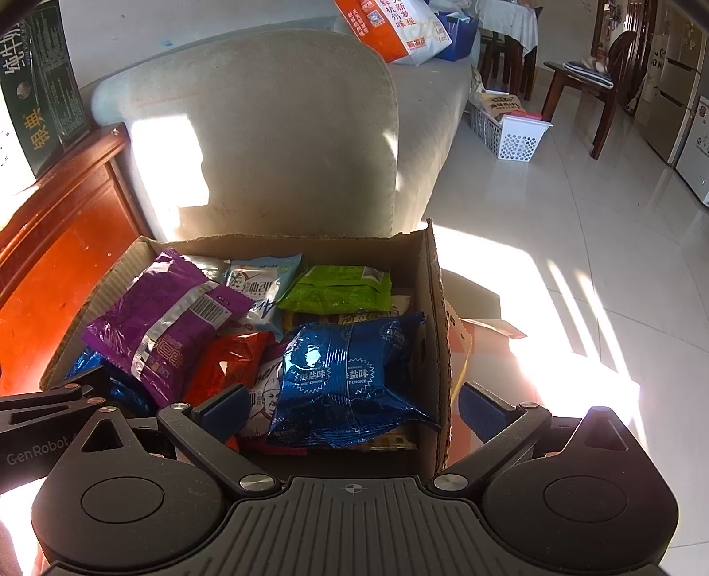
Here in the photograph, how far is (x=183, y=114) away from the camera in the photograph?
0.754 ft

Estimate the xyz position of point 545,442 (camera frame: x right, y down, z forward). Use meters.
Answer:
(0.056, 0.040, 0.079)

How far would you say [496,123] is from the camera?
1061mm

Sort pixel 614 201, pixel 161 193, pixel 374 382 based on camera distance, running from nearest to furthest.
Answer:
pixel 374 382, pixel 161 193, pixel 614 201

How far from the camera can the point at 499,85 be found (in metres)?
2.102

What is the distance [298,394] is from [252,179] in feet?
0.663

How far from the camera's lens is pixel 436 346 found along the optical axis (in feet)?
0.586

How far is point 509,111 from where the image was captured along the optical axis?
1.060m

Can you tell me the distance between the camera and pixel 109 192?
28.6cm

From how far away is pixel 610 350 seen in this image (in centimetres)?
61.4

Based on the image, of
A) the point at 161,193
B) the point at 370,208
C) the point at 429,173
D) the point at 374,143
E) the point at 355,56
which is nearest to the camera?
the point at 355,56

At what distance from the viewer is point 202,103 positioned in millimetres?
218

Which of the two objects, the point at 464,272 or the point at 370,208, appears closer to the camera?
the point at 370,208

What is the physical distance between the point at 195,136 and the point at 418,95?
1.871 ft

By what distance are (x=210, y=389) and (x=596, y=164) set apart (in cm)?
188.0

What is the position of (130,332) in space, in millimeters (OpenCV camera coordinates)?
(-150, 18, 185)

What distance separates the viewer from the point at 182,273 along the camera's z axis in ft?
0.764

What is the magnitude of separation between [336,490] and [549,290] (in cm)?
83.7

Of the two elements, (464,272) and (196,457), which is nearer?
(196,457)

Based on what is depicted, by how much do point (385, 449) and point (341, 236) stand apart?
0.607ft

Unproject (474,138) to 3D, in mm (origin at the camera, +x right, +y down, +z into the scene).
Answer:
(538, -755, 1276)

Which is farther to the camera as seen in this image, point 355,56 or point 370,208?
point 370,208

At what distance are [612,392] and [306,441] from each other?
289 mm
